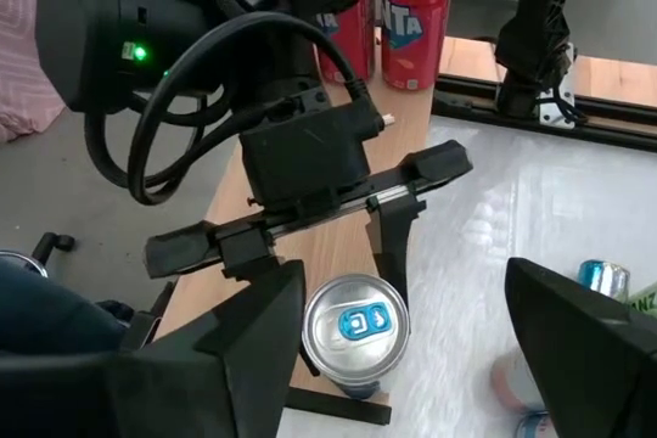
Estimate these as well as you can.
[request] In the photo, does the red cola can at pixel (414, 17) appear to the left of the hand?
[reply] no
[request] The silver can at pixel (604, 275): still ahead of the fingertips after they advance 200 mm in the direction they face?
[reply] yes
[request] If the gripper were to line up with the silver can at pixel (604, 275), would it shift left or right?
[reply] The silver can at pixel (604, 275)? right.
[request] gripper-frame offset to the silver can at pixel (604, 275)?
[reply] Using the gripper's own axes, the move from the fingertips to the silver can at pixel (604, 275) is 25.1 cm right, 15.8 cm down and 29.3 cm forward.
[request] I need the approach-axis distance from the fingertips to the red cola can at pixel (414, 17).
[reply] Roughly 30.9 cm.
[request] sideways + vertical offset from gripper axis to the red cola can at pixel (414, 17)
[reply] Move the gripper 3.0 cm right and 10.3 cm up.
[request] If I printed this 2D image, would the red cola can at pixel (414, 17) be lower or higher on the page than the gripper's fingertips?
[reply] The red cola can at pixel (414, 17) is higher in the 2D image.
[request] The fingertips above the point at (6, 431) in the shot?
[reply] Yes.
